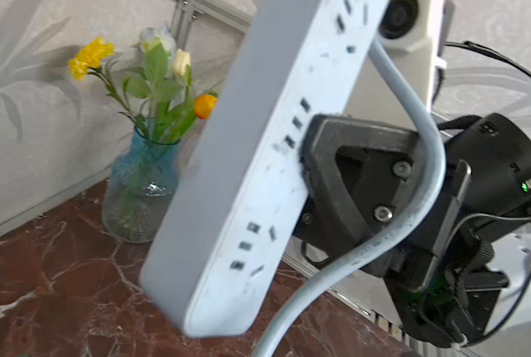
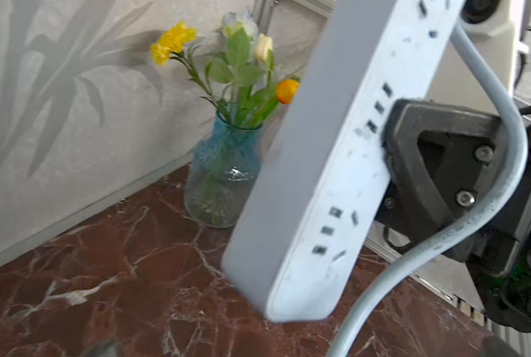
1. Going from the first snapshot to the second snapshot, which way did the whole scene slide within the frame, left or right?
right
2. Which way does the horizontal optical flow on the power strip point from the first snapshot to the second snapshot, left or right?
right
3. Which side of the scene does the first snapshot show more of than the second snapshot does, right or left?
right
